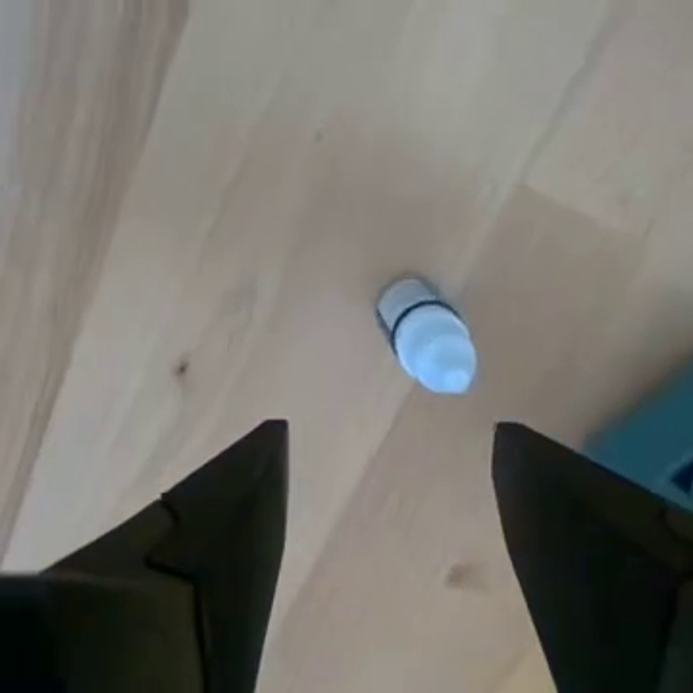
Jaw opening for the dropper bottle?
Answer: around 1.8 centimeters
Report the depth value at the dropper bottle.
Answer: around 14.3 centimeters
